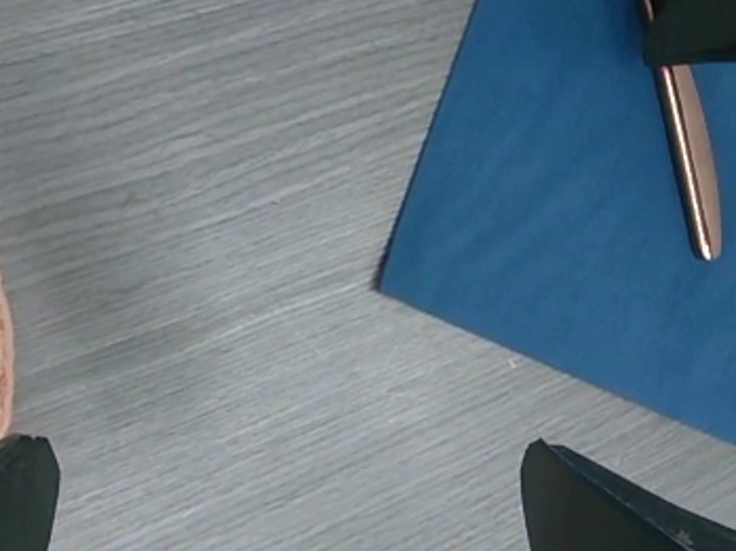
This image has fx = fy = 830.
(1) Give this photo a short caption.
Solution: Copper utensil on blue cloth
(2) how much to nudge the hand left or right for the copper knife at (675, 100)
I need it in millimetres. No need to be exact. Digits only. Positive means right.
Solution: +151
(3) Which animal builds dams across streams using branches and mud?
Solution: The beaver
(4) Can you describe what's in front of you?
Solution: I see a grey, streaky-grained surface with a flat blue cloth at the right, a shiny copper-coloured utensil lying on it, dark gripper parts at the edges, and a sliver of something pinkish-orange at the left.
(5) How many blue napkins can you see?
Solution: There is one blue napkin.
